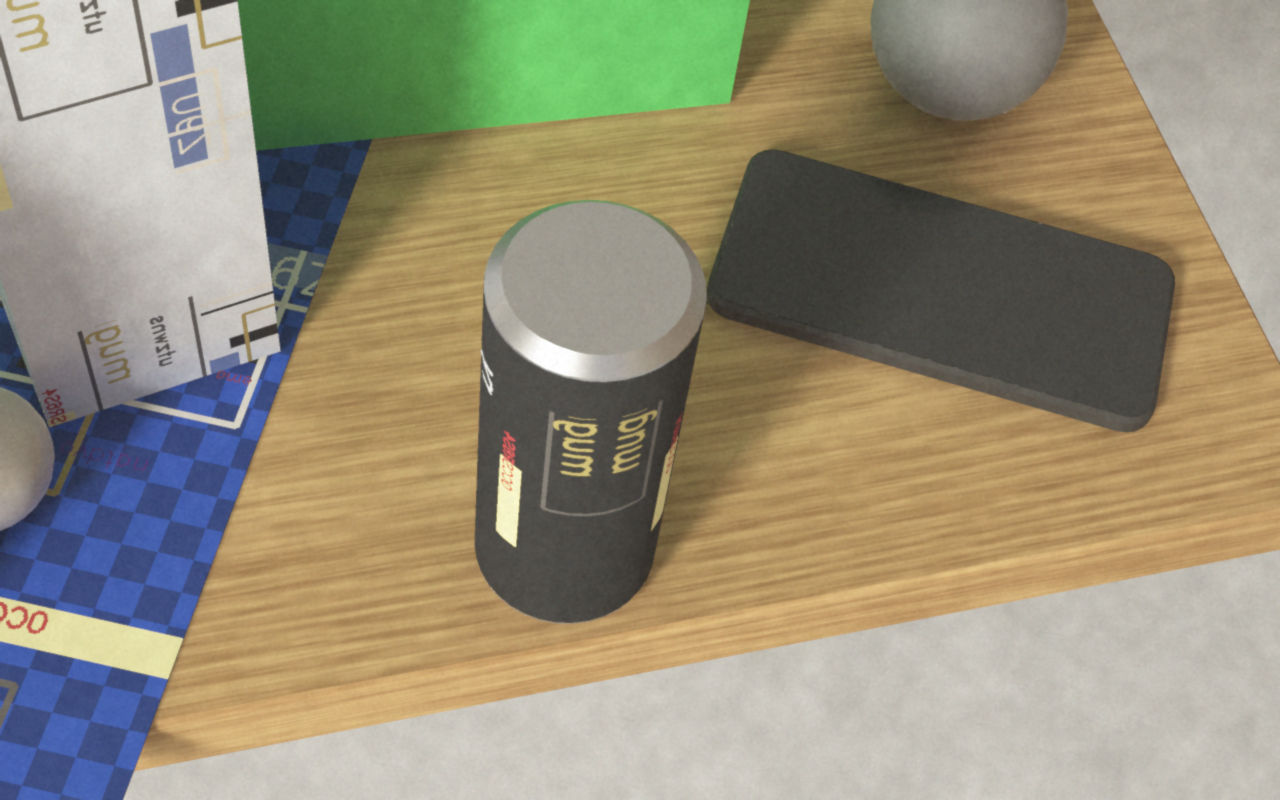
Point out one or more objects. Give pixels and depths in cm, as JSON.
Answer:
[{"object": "phone", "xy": [945, 289], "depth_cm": 60.5}]

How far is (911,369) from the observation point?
592mm

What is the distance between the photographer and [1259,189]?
72.08 inches

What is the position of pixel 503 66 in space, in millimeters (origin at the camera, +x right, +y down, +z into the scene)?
(-45, -110, 611)

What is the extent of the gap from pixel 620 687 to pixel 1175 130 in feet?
2.758

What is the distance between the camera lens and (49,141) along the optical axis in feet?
1.508

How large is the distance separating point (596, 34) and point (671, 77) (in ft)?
0.121

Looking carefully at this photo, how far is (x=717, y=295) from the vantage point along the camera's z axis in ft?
1.953

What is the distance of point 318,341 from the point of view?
22.87 inches

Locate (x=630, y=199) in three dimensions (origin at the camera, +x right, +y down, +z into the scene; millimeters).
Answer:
(-3, -67, 624)

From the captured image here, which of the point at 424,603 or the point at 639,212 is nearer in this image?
the point at 639,212

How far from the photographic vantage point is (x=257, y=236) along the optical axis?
0.526 m

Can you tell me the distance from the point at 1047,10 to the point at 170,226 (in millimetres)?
294

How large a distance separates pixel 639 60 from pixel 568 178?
4.6cm

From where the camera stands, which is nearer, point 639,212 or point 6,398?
point 639,212

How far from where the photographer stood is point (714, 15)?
612 millimetres

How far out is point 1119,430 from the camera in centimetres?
58.8

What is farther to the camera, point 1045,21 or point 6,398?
point 1045,21
